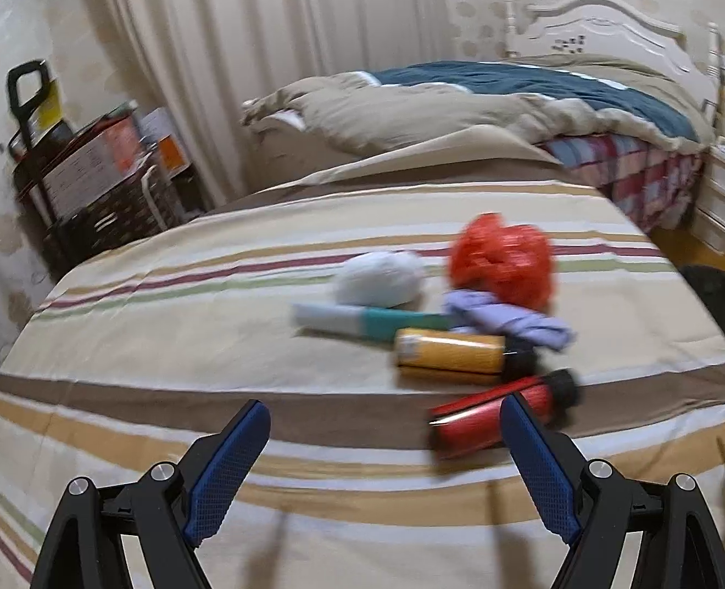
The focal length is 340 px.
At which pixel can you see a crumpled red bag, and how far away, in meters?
(500, 259), 0.174 meters

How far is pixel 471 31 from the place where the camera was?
1898 mm

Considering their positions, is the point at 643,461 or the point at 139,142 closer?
the point at 643,461

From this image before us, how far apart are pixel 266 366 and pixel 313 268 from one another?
92 millimetres

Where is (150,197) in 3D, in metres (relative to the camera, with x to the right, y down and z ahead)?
(-0.696, -0.325, 0.913)

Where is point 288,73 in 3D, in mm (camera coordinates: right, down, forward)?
(-436, -1254, 1584)

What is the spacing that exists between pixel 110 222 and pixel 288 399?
1.033 m

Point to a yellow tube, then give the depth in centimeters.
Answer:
[456,355], 14.9 centimeters

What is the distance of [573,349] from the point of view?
0.519 ft

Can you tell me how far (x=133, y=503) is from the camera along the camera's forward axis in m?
0.055

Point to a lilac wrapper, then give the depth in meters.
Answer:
[510,319], 0.157 meters

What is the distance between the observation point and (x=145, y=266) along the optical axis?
0.329m

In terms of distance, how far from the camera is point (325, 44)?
1538mm

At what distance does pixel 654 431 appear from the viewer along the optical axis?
0.354 ft

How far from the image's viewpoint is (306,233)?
301 millimetres

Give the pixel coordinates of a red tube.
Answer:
[495, 412]

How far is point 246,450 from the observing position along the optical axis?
0.095 m

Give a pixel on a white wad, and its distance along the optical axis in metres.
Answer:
(379, 278), 0.183 metres

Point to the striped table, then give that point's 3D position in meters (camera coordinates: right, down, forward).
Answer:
(159, 339), at (-0.160, 0.033, 0.228)

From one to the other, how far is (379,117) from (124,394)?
1.672 ft

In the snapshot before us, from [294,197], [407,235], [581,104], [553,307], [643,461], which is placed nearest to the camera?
[643,461]

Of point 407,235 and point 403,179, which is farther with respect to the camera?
point 403,179

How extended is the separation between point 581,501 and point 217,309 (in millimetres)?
250
